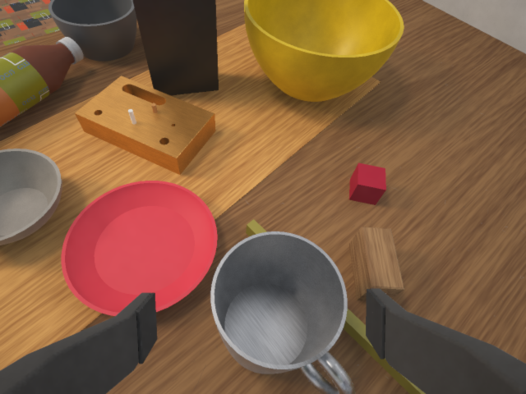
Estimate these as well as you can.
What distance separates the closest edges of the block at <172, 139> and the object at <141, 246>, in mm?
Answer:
24 mm
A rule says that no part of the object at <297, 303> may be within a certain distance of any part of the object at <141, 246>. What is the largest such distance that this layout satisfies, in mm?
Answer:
26 mm
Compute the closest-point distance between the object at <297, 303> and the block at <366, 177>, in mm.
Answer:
124 mm
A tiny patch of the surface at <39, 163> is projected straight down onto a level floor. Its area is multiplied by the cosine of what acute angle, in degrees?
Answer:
66 degrees
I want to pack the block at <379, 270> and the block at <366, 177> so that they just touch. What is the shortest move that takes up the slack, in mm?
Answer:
51 mm
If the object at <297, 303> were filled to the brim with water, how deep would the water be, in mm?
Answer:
88 mm
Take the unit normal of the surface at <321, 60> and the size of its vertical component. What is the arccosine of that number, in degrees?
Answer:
88 degrees
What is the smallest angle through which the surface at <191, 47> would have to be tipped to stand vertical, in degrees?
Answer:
0 degrees
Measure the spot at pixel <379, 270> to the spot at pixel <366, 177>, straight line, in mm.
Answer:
108 mm
